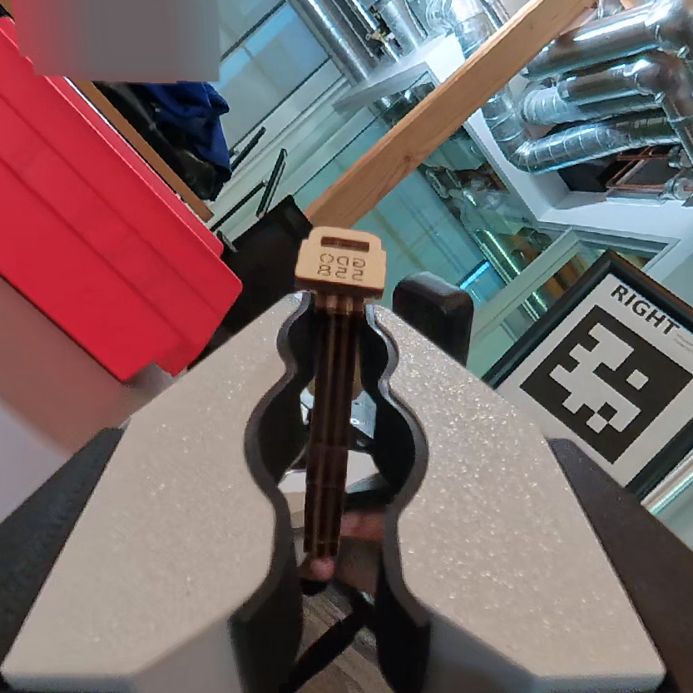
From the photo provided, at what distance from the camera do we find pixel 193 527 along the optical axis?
0.08 m

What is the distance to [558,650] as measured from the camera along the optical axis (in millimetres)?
65

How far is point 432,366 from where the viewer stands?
0.11 meters

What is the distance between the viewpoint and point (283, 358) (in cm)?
11.1

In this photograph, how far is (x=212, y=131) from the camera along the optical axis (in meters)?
1.75

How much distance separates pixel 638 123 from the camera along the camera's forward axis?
3371mm

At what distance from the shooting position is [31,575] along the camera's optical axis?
73mm

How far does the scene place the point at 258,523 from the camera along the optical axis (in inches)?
3.14

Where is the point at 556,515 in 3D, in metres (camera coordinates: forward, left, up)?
(0.081, -0.026, -0.021)

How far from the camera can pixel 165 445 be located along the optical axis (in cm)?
9.2
